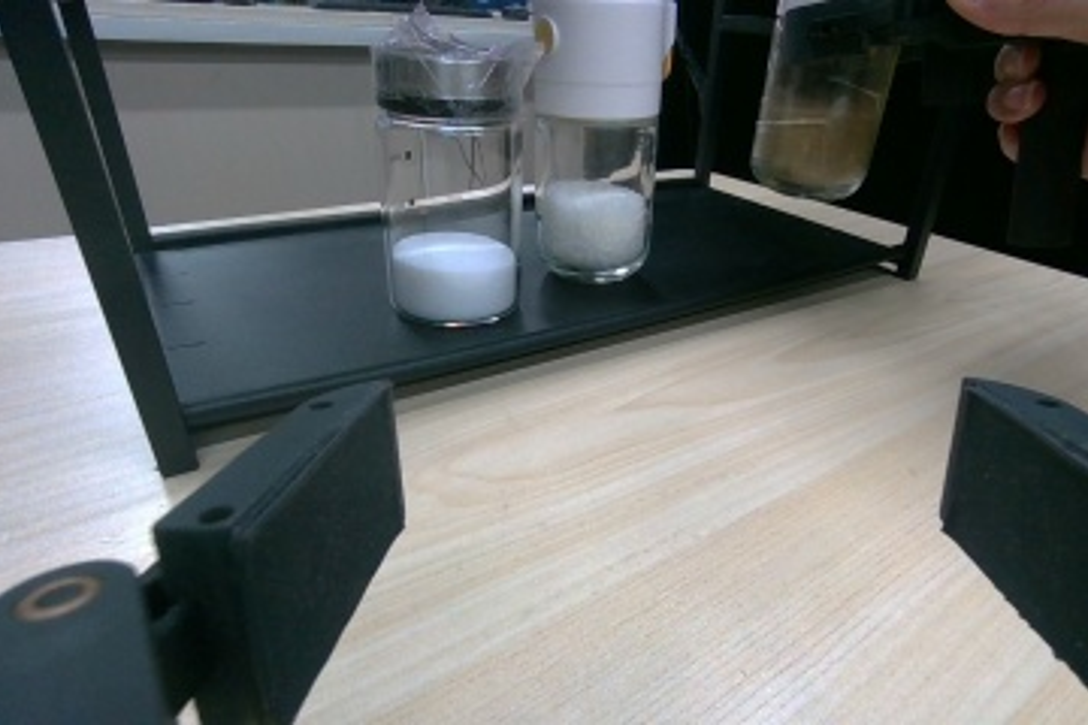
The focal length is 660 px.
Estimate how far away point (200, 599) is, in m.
0.063
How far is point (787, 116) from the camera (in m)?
0.316
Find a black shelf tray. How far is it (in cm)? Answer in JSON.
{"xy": [282, 327], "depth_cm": 27.1}
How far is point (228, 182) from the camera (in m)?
1.436
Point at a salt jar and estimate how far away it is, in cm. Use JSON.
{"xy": [448, 80], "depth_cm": 23.5}
